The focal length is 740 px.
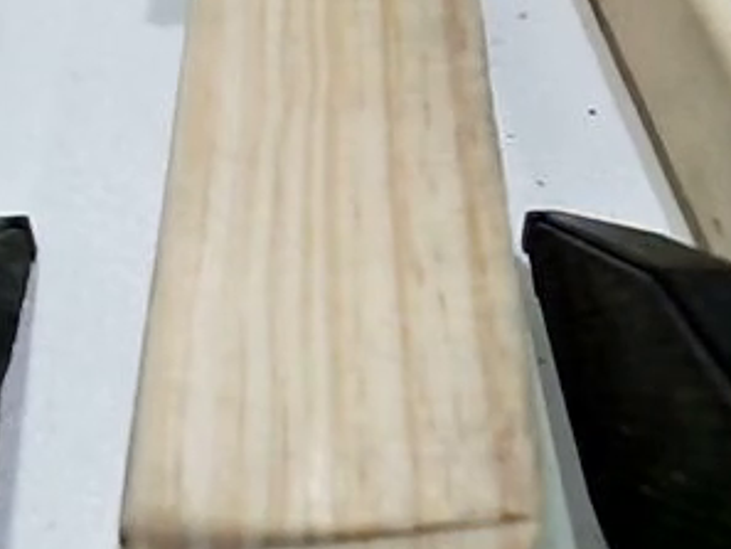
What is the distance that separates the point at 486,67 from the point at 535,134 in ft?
0.059

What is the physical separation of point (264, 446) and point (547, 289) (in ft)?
0.141

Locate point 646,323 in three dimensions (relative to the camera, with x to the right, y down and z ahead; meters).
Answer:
(0.028, 0.005, 0.076)

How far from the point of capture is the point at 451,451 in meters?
0.077

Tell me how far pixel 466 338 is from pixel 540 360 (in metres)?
0.022

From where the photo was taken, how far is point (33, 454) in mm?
89

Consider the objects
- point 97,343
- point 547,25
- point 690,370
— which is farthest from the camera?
point 547,25

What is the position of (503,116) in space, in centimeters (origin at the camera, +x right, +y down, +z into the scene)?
(2.2, -2.5, 11.9)

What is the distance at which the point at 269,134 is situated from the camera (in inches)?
3.71

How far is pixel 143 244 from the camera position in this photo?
0.101m

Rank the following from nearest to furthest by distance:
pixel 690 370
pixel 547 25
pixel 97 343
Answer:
pixel 690 370 < pixel 97 343 < pixel 547 25

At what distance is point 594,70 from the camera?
126mm

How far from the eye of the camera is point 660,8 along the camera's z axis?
113mm

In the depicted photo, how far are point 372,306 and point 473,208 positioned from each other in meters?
0.019

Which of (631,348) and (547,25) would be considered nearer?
(631,348)

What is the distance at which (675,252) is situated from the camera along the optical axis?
8.4 centimetres

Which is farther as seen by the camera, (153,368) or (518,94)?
(518,94)

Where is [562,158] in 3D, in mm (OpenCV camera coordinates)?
(31, -18, 117)

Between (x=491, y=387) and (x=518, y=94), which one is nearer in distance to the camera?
(x=491, y=387)

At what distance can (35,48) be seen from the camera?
0.111m

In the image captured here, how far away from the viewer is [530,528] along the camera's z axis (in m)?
0.075

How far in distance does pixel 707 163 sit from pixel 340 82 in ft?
0.176

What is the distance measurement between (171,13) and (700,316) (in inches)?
3.60
